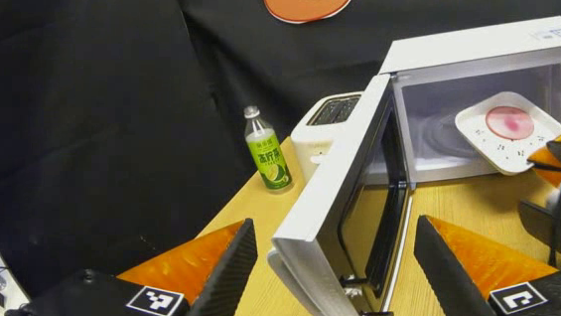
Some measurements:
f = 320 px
Query: If you measured from the camera, would the green-labelled bottle at column 266, row 151 or point column 405, row 237 be closer?
Result: point column 405, row 237
Query: If you measured from the camera, would point column 303, row 286 or the white toaster at column 327, row 125 be closer?
Result: point column 303, row 286
Query: If you measured from the camera, would point column 338, row 171 or point column 432, row 65 be closer?
Result: point column 338, row 171
Query: If you measured from the camera, would point column 120, row 136 or point column 507, row 268 be closer?
Result: point column 507, row 268
